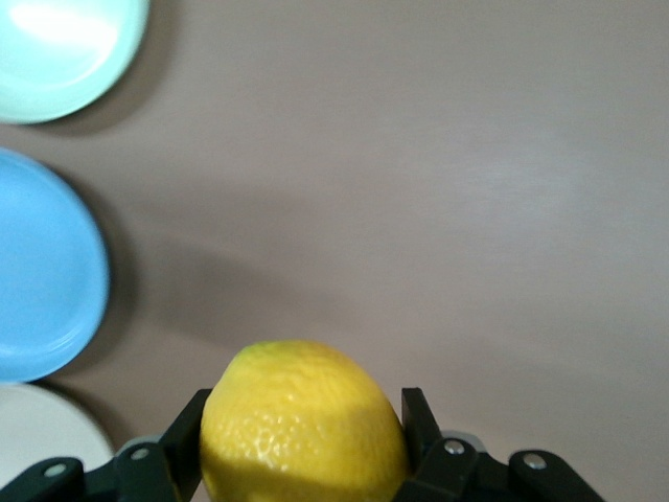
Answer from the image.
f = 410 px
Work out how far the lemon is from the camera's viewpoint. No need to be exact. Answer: About 11 cm.
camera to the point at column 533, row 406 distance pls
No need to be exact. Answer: 36 cm from the camera.
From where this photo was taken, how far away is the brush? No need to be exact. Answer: I don't see the brush anywhere in the frame.
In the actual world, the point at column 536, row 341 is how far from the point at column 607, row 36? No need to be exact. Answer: Around 25 cm, point to point.
